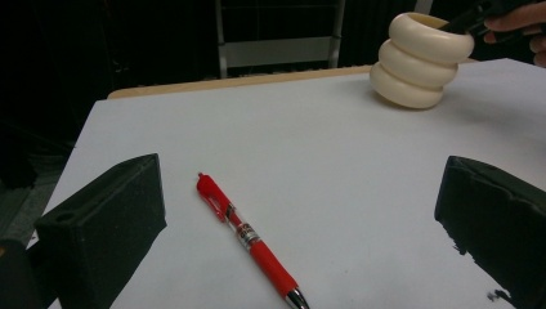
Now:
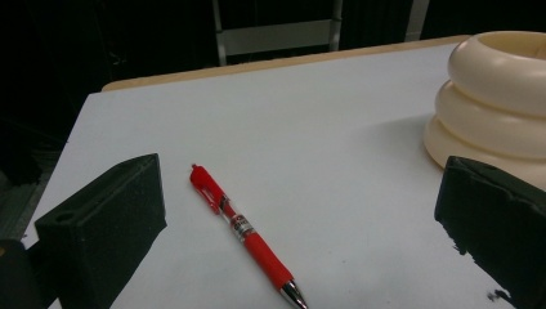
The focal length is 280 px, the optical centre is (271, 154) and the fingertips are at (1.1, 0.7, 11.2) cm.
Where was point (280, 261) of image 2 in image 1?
[285, 269]
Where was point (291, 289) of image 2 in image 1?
[296, 296]
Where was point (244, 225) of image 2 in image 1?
[249, 234]
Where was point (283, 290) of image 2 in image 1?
[289, 297]
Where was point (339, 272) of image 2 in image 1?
[341, 281]
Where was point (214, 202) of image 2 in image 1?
[220, 211]
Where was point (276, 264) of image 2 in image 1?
[281, 272]
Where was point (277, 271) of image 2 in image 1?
[282, 278]
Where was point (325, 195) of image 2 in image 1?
[327, 205]
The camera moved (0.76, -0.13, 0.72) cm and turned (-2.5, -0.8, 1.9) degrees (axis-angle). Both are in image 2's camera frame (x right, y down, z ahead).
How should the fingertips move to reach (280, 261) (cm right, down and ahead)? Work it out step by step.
Match in image 1: (285, 269)
Lens distortion: small
Corrected for the turn = (285, 269) rotated by (2.5, 0.8, -1.9) degrees = (292, 254)
Shift in x = 292 - 280 = 12 px
Pixels from centre = 292 - 271 = 21 px
Depth = (focal length * move right - pixels from centre * move ahead) / shift = (280 * 0.76 - 21 * 0.72) / 12 = (212.8 - 15.12) / 12 = 197.68 / 12 = 16.5 cm
Right of the camera = (x - centre x) * depth / focal length = (280 - 271) * 16.5 / 280 = 0.5 cm
Down from the camera = (y - centre y) * depth / focal length = (261 - 154) * 16.5 / 280 = 6.3 cm
From the fingertips = (right, down, depth) - fingertips = (0.5, 6.3, 16.5) - (1.1, 0.7, 11.2) = (-0.6, 5.6, 5.3) cm
Between the fingers? no
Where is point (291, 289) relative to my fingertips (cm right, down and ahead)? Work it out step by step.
Match in image 1: (296, 296)
Lens distortion: small
Corrected for the turn = (296, 296) rotated by (2.5, 0.8, -1.9) degrees = (304, 280)
Shift in x = 304 - 291 = 13 px
Pixels from centre = 304 - 271 = 33 px
Depth = (focal length * move right - pixels from centre * move ahead) / shift = (280 * 0.76 - 33 * 0.72) / 13 = (212.8 - 23.76) / 13 = 189.04 / 13 = 14.5 cm
Right of the camera = (x - centre x) * depth / focal length = (291 - 271) * 14.5 / 280 = 1.0 cm
Down from the camera = (y - centre y) * depth / focal length = (289 - 154) * 14.5 / 280 = 7.0 cm
From the fingertips = (right, down, depth) - fingertips = (1.0, 7.0, 14.5) - (1.1, 0.7, 11.2) = (-0.1, 6.3, 3.3) cm
Between the fingers? no
